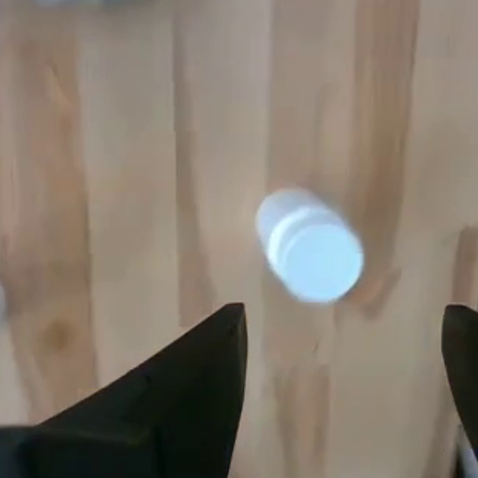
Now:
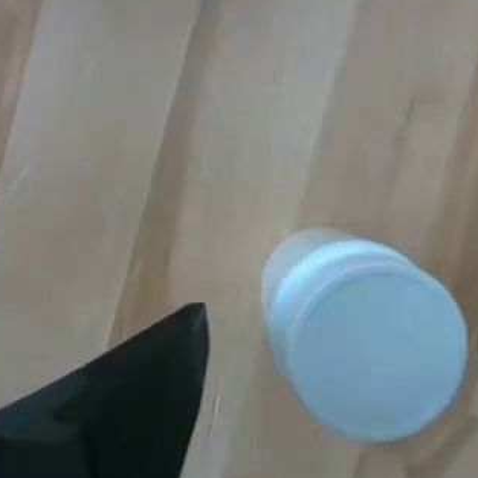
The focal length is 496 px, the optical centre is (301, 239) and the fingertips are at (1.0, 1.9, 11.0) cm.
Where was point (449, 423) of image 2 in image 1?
[378, 279]
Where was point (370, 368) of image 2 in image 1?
[316, 272]
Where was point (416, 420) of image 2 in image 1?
[340, 288]
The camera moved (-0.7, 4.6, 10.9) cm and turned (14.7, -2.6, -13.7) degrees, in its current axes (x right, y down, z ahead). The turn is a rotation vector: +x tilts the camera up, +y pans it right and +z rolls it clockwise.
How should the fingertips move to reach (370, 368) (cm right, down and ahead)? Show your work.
Match in image 1: (316, 272)
Lens distortion: small
With the camera's turn undone = (316, 272) rotated by (-14.7, 2.6, 13.7) degrees = (315, 410)
Disparity in x = 315 - 370 = -55 px
Pixels from centre = 315 - 301 = 14 px
Depth = (focal length · move right - pixels from centre · move ahead) / disparity = (496 · (-0.7) - 14 · 10.9) / (-55) = (-347.2 - 152.6) / (-55) = -499.8 / (-55) = 9.1 cm
Right of the camera = (x - centre x) · depth / focal length = (370 - 301) · 9.1 / 496 = 1.3 cm
Down from the camera = (y - centre y) · depth / focal length = (368 - 239) · 9.1 / 496 = 2.4 cm
Offset = (right, down, depth) - fingertips = (1.3, 2.4, 9.1) - (1.0, 1.9, 11.0) = (0.3, 0.5, -1.9) cm
If I closed now, would that point be between the fingertips? yes
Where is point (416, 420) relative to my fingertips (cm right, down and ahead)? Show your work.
Match in image 1: (340, 288)
Lens distortion: small
With the camera's turn undone = (340, 288) rotated by (-14.7, 2.6, 13.7) degrees = (336, 434)
Disparity in x = 336 - 416 = -80 px
Pixels from centre = 336 - 301 = 35 px
Depth = (focal length · move right - pixels from centre · move ahead) / disparity = (496 · (-0.7) - 35 · 10.9) / (-80) = (-347.2 - 381.5) / (-80) = -728.7 / (-80) = 9.1 cm
Right of the camera = (x - centre x) · depth / focal length = (416 - 301) · 9.1 / 496 = 2.1 cm
Down from the camera = (y - centre y) · depth / focal length = (420 - 239) · 9.1 / 496 = 3.3 cm
Offset = (right, down, depth) - fingertips = (2.1, 3.3, 9.1) - (1.0, 1.9, 11.0) = (1.1, 1.4, -1.9) cm
If I closed now, would that point be between the fingertips? yes
